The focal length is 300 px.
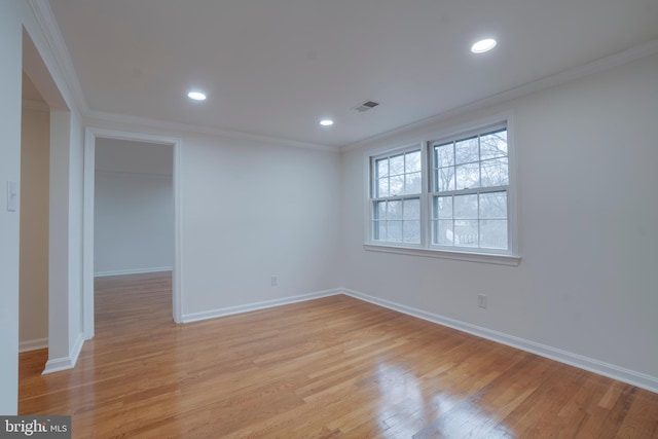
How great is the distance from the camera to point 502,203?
3064 mm

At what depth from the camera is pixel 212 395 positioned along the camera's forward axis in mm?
2150

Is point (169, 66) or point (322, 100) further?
point (322, 100)

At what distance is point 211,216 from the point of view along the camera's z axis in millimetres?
3924

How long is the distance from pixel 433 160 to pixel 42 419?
162 inches

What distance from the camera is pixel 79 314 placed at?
3.12 m

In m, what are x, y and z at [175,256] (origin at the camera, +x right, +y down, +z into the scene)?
(-1.91, 0.46, 3.72)

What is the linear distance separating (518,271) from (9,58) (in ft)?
12.4

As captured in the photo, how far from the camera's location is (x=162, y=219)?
789 centimetres

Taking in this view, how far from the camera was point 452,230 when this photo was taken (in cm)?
353

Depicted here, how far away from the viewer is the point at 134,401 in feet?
6.82

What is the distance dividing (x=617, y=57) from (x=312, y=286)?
13.8 feet

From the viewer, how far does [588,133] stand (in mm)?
2475

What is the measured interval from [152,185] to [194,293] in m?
5.25

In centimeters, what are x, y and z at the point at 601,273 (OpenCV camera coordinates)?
(219, 44, 240)

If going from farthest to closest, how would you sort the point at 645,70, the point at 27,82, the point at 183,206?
the point at 183,206
the point at 27,82
the point at 645,70

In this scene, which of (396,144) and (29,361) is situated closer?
(29,361)

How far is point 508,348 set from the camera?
2.87m

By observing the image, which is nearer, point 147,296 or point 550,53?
point 550,53

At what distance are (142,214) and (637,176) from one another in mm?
8880

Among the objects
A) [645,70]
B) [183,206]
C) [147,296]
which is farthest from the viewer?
[147,296]

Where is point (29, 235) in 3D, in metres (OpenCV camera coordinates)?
(-3.00, 0.16, 2.99)

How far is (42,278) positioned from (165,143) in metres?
1.90
